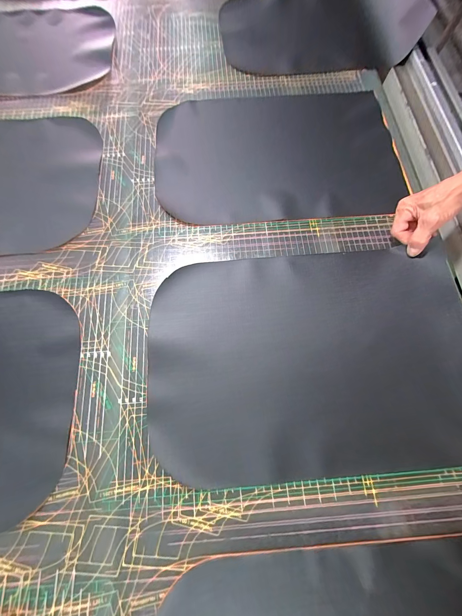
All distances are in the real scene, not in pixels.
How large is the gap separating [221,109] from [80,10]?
1.640ft

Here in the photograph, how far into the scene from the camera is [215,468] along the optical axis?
12.91 inches

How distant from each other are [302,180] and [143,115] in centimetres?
35.9

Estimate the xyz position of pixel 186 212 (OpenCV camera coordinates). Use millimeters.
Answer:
(-81, -173, 459)

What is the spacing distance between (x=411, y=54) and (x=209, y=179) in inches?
20.28

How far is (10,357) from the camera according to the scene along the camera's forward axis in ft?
1.223

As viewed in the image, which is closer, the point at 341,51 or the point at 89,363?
the point at 89,363

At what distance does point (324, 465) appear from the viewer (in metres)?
0.334

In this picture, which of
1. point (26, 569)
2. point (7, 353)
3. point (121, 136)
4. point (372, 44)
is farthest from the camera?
point (372, 44)

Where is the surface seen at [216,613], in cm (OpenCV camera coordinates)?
(-1.6, 34.8, 28.7)

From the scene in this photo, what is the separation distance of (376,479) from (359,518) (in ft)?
0.165

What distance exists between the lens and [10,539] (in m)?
0.307

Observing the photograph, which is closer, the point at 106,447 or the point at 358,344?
the point at 106,447

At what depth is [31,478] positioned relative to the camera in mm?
325

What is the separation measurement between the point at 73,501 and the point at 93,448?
62 millimetres

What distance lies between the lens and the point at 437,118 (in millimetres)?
503

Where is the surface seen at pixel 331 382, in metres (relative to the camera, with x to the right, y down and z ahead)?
(0.146, 0.108, 0.366)

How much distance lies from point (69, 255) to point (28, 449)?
0.964ft

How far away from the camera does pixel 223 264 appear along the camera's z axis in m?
0.422

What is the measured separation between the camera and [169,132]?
0.519 meters

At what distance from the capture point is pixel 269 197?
0.479 m

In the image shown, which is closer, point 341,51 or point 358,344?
point 358,344

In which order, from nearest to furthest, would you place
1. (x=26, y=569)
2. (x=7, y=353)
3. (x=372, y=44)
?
(x=26, y=569), (x=7, y=353), (x=372, y=44)
